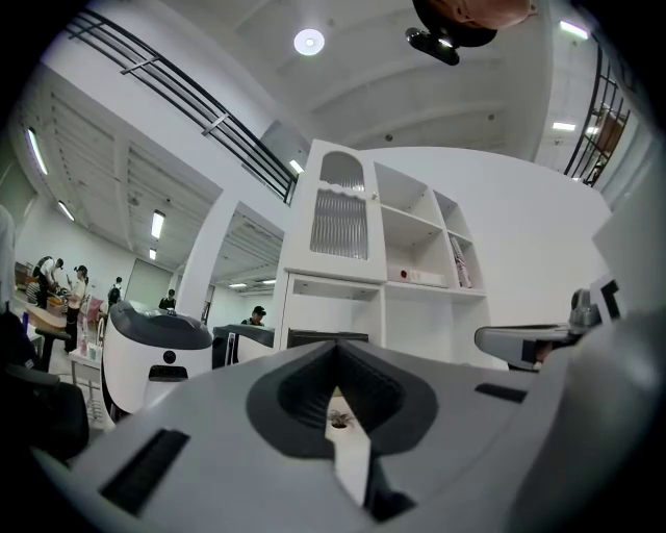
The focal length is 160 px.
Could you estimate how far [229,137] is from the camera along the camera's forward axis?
5.050 ft

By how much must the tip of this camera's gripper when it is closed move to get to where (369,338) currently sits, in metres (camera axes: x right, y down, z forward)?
(0.101, 0.166, 0.339)

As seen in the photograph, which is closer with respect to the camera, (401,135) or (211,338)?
(211,338)

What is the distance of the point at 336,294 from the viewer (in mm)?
530

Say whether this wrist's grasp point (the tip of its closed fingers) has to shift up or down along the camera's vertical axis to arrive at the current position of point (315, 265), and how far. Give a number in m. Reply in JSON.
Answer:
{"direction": "up", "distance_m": 0.056}

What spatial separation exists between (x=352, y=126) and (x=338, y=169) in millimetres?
4371

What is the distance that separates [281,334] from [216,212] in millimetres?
1582

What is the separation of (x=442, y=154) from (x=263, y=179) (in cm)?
245.1

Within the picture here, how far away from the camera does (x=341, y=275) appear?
16.48 inches

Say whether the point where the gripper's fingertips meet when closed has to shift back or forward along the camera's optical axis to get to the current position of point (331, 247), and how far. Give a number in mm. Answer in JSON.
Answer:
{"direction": "forward", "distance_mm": 333}

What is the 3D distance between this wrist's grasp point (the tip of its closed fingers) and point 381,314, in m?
0.351

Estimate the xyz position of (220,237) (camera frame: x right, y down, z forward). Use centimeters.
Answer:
(-111.2, -28.5, 132.1)

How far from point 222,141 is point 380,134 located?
3903 millimetres

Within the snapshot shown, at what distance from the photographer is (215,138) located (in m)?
1.381

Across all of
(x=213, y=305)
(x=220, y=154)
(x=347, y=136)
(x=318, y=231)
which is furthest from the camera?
(x=213, y=305)

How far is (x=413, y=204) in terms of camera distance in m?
0.907

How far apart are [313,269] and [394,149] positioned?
7.141ft

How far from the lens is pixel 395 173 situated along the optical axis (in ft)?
2.424

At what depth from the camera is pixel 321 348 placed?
0.314 ft

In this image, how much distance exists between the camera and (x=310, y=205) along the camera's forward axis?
46.7 cm

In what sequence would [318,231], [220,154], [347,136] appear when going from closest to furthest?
[318,231], [220,154], [347,136]

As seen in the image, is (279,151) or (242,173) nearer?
(242,173)

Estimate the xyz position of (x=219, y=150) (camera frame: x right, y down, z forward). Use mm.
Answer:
(-1275, -1294, 1264)

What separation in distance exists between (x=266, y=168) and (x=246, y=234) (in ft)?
3.996

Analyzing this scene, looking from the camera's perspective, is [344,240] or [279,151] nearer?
[344,240]

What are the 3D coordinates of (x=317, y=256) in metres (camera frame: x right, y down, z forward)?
(-0.044, -0.028, 0.415)

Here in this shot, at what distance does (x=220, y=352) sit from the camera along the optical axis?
89.8 cm
